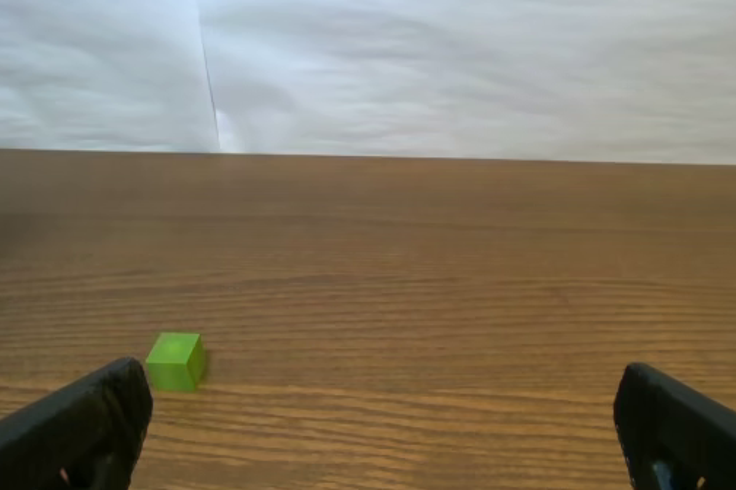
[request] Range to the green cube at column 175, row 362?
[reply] Approximately 30.2cm.
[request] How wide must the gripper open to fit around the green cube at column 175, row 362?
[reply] Looks like 3.7cm.
